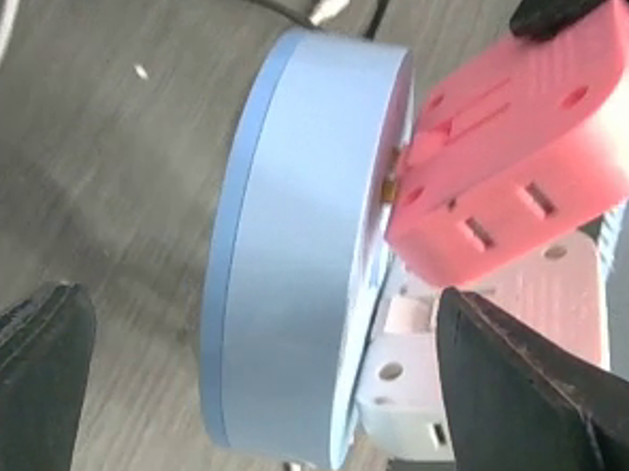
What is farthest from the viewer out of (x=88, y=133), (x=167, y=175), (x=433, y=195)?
(x=167, y=175)

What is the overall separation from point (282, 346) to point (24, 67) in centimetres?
15.6

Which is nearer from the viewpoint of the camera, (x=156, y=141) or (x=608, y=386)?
(x=608, y=386)

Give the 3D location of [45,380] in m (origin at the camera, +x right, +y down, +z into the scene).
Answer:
(-0.039, 0.021, 0.121)

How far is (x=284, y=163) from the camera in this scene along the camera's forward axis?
0.511 ft

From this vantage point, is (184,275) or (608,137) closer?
(608,137)

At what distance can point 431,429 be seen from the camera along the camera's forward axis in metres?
0.185

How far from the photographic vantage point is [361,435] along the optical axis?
0.360 meters

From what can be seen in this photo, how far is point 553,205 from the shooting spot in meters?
0.145

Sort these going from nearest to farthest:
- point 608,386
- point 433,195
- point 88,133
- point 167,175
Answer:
1. point 608,386
2. point 433,195
3. point 88,133
4. point 167,175

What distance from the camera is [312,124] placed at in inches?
6.25

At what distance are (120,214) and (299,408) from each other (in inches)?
5.60

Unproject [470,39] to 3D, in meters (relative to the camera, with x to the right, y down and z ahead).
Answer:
(0.082, -0.104, 0.443)

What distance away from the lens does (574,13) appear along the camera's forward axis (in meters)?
0.169

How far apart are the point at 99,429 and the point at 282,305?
0.144 meters

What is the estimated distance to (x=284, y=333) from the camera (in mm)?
156

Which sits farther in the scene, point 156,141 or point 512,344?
point 156,141

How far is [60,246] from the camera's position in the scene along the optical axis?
0.879ft

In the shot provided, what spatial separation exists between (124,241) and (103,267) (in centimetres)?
1.2

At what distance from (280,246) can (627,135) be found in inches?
2.44

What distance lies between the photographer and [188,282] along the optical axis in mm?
303

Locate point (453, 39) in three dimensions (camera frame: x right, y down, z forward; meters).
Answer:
(0.071, -0.101, 0.431)

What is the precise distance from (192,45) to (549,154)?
0.658ft
